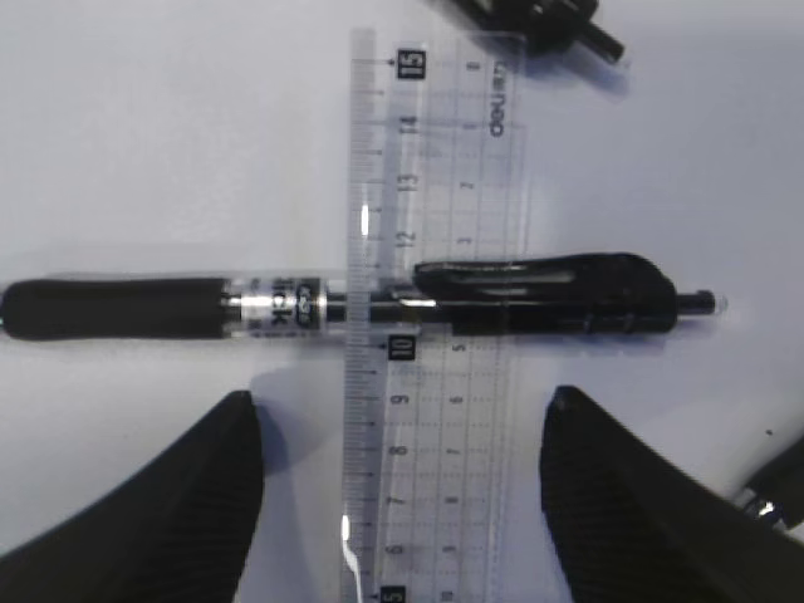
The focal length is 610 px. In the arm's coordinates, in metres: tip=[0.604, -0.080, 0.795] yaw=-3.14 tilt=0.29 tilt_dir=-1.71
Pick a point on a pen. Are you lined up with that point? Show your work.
Pen: at (341, 305)
Spot straight below the gripper: (397, 402)
Offset right in the picture ≈ -0.011 m
Offset up in the picture ≈ 0.021 m
Picture right, in the arm's axes = (cos(yaw), sin(yaw)) = (cos(-3.14), sin(-3.14)) = (-1.000, -0.002)
Picture up, in the arm's axes = (-sin(yaw), cos(yaw)) = (0.002, -1.000)
Move = offset right × picture right + offset up × picture up = -0.011 × (-1.000, -0.002) + 0.021 × (0.002, -1.000) = (0.011, -0.021) m
New position = tip + move = (0.604, -0.080) + (0.011, -0.021) = (0.615, -0.101) m
Distance to move = √(0.011² + (-0.021)²) = 0.024 m
Lined up (within 0.02 m)? 0.024 ≥ 0.02, so no
